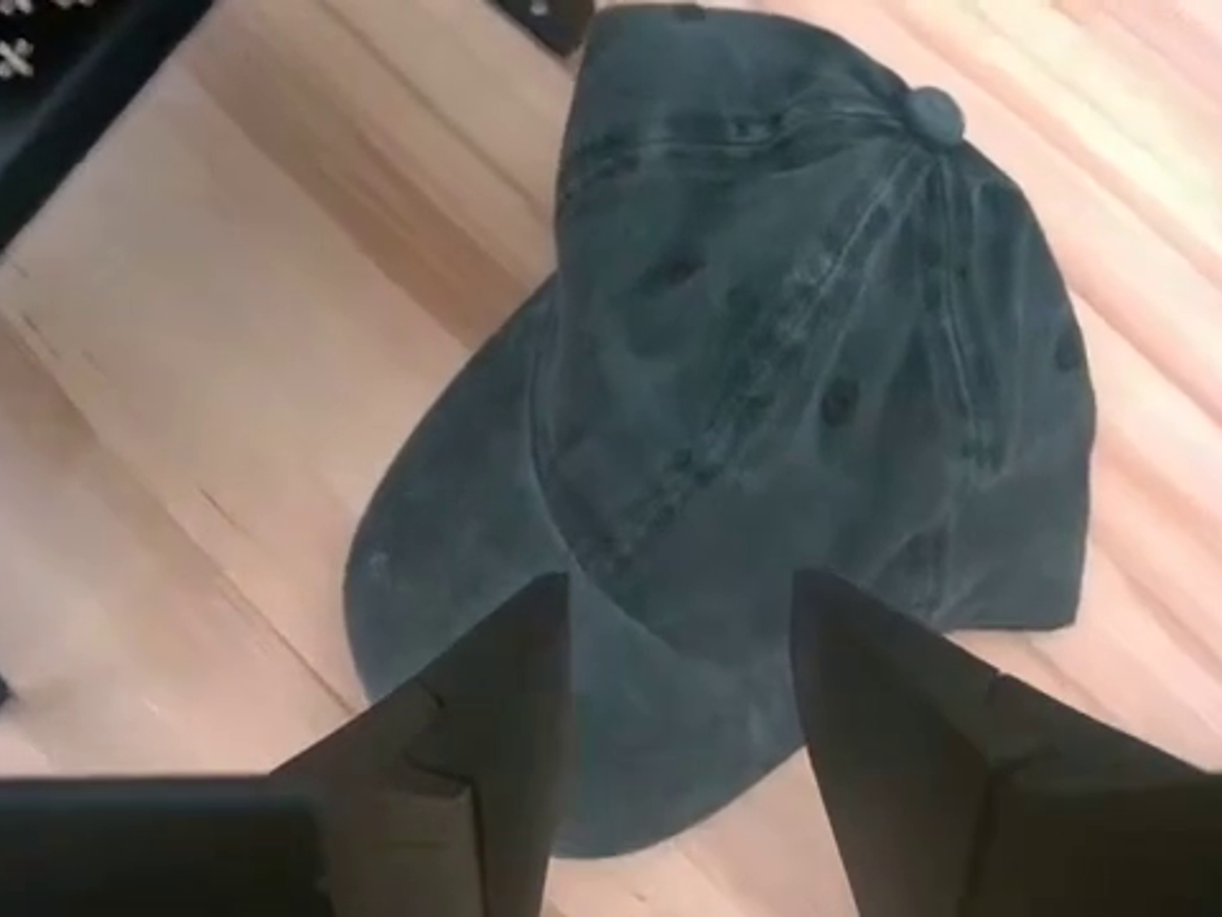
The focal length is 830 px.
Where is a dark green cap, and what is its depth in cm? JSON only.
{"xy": [823, 383], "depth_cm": 19.1}
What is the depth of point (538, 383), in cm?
22.7
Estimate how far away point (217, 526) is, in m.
0.279
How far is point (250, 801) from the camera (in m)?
0.034
